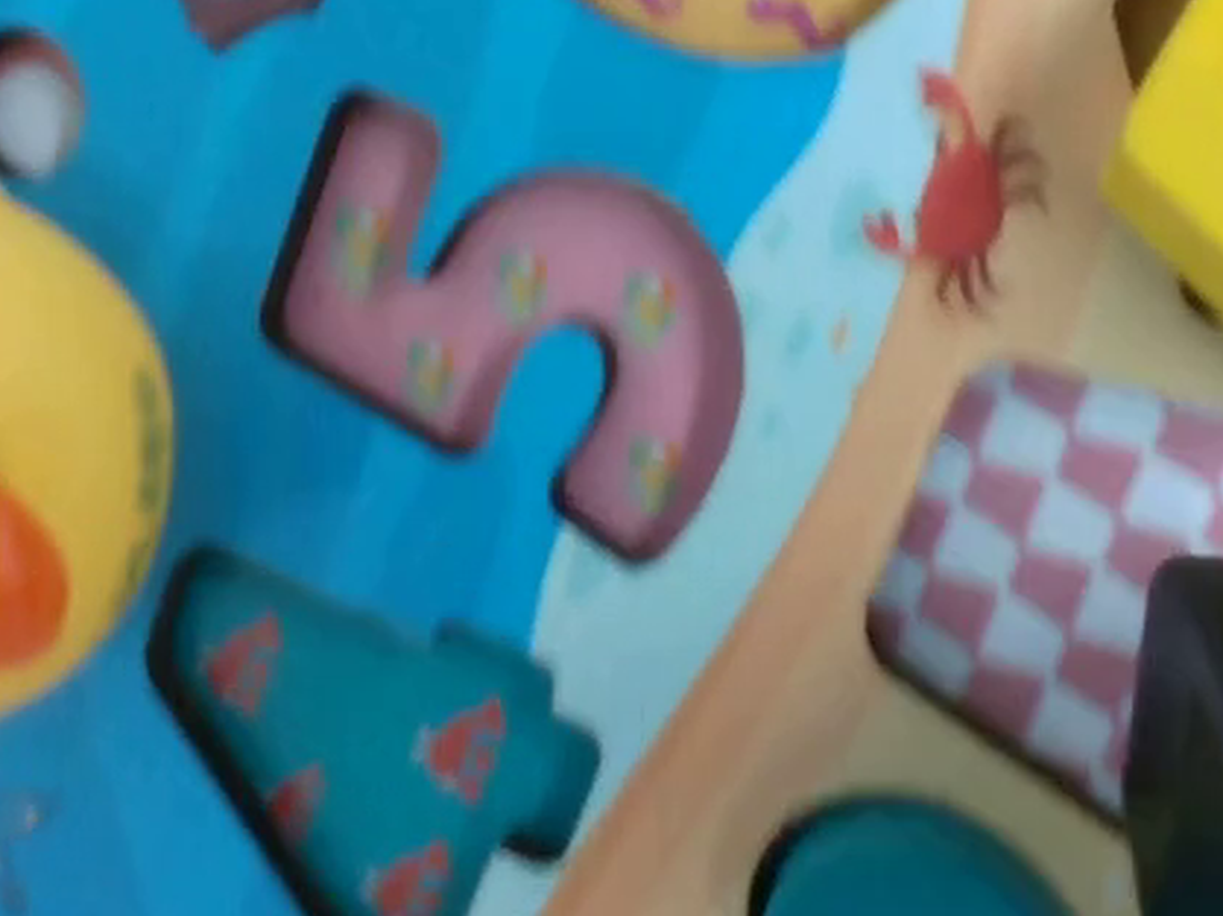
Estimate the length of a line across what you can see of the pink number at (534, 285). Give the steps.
Physical size ≈ 2.2 cm
Edges: (439, 444), (600, 176)
Size in pixels = √((600 − 439)² + (444 − 176)²) = 313 px
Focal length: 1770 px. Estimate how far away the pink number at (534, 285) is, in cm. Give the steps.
Depth = focal length × physical size / size in pixels = 1770 × 2.2 / 313 = 12.4 cm
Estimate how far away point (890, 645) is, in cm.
12.0
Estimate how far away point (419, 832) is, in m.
0.128
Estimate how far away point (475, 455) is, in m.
0.123
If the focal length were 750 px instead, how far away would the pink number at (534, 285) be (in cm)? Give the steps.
Depth = focal length × physical size / size in pixels = 750 × 2.2 / 313 = 5.3 cm
